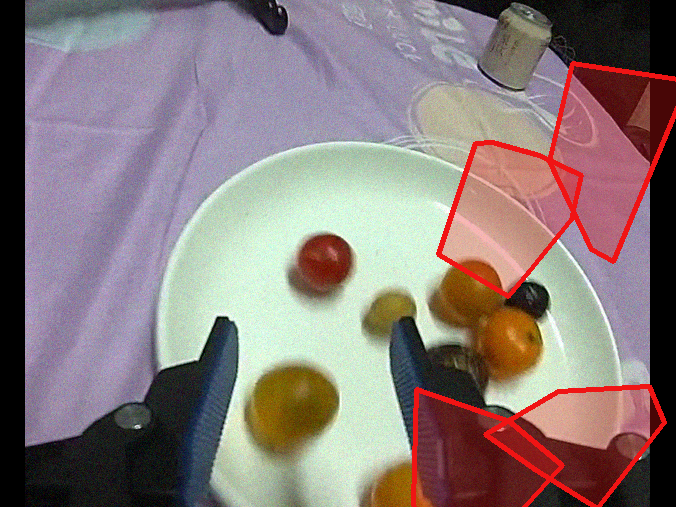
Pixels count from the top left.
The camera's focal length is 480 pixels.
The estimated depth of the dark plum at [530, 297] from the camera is 10.3 inches.
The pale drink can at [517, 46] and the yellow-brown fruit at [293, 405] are 17.9 inches apart.
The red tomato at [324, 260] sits 9.3 inches from the camera.
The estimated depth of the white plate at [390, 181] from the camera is 12.0 inches.
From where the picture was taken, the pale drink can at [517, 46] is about 18.2 inches away.
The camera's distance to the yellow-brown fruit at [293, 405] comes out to 7.2 inches.
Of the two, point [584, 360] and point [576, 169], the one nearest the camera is point [584, 360].
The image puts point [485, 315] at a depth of 9.8 inches.
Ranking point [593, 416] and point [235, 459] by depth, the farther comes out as point [593, 416].
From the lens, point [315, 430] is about 7.4 inches away.
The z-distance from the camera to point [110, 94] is 12.6 inches.
